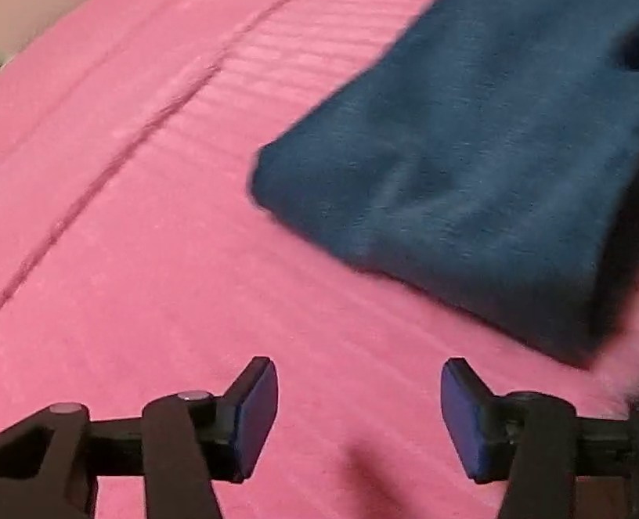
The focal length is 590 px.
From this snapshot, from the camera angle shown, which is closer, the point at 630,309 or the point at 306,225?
the point at 630,309

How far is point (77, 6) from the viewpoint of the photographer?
1319 mm

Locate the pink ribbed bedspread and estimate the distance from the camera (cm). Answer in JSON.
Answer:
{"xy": [120, 170], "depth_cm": 43.8}

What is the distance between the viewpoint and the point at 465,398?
4.35 inches

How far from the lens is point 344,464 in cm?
18.6

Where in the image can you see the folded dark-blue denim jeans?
[511,138]

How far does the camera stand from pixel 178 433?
9.2 centimetres

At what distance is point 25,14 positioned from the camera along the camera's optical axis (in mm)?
1259

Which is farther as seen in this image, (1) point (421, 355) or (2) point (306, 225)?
(2) point (306, 225)

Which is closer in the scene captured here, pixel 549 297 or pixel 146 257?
pixel 549 297

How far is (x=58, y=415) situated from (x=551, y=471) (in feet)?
0.270

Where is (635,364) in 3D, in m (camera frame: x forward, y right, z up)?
(0.162, 0.099, -0.034)

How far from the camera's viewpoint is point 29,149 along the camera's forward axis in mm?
611

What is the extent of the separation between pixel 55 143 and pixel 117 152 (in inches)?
6.45

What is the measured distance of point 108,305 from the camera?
321mm

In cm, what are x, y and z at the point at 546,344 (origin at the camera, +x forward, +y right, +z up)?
(17.4, 7.2, -2.8)

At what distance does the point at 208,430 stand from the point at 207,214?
240 mm

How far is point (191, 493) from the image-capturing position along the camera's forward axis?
73 mm
